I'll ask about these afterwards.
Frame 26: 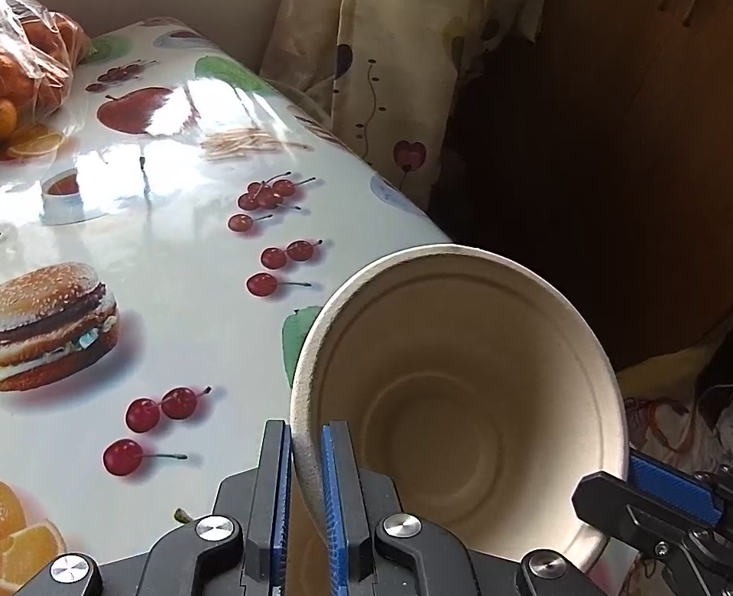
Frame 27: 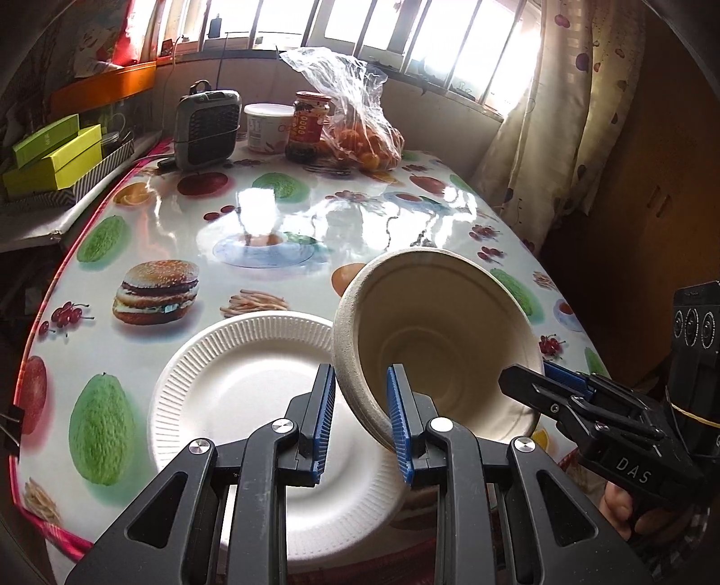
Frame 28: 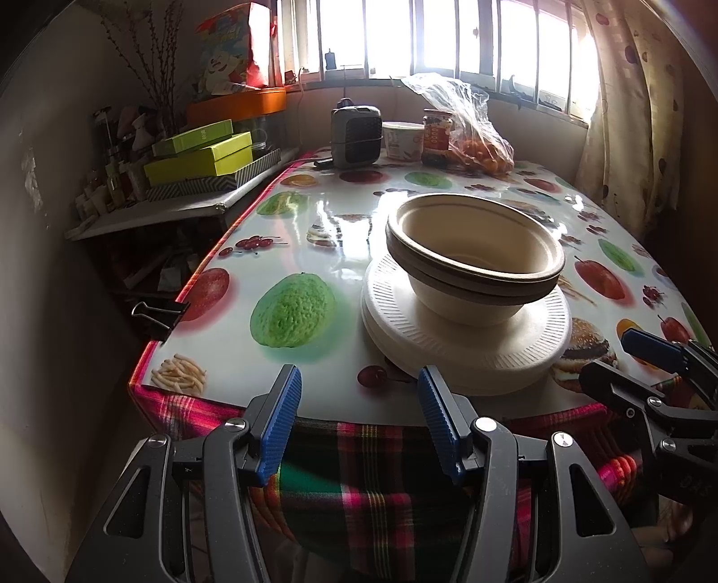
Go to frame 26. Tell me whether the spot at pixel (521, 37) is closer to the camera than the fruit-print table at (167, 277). no
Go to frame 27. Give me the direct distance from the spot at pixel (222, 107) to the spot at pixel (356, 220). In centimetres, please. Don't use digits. twenty-nine centimetres
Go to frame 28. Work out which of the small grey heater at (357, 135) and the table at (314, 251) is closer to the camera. the table
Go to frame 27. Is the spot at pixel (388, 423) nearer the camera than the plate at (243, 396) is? yes
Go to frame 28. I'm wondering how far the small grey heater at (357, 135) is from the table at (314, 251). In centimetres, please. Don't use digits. thirty-three centimetres
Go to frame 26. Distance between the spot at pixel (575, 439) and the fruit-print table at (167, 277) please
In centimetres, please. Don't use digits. twenty-four centimetres
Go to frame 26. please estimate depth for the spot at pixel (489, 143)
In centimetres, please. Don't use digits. ninety-seven centimetres
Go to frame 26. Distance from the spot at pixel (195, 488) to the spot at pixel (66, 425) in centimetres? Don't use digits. seven centimetres
